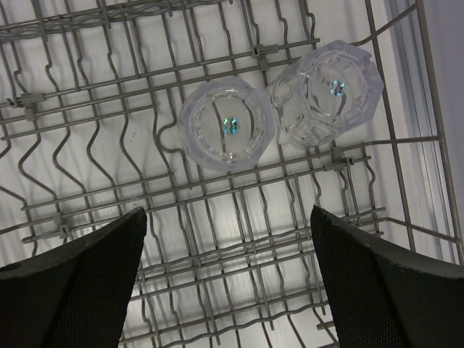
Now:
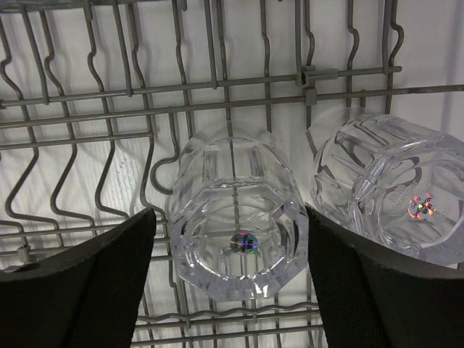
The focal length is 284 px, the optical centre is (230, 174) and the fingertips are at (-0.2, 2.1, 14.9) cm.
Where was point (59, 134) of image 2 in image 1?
[86, 115]
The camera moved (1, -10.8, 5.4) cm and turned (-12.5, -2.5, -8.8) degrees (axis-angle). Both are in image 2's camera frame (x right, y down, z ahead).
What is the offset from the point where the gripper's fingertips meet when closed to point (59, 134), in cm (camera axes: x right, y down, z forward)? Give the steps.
Match in image 1: (86, 115)
Lens distortion: small
Without the rotation = (86, 115) rotated by (12.5, 2.5, 8.8) degrees = (106, 26)
Shift in y = 26 - 134 = -108 px
Pixels from centre = 26 - 174 = -148 px
Depth = (focal length × move down - pixels from centre × move ahead) / shift = (284 × (-10.8) - (-148) × 5.4) / (-108) = (-3067.2 - (-799.2)) / (-108) = -2268 / (-108) = 21.0 cm
Right of the camera ≈ -12.8 cm
Down from the camera ≈ -3.0 cm
From the fingertips = (right, down, depth) - fingertips = (-12.8, -3.0, 21.0) - (-0.2, 2.1, 14.9) = (-12.6, -5.1, 6.1) cm
Is that point where the fingertips would close? no
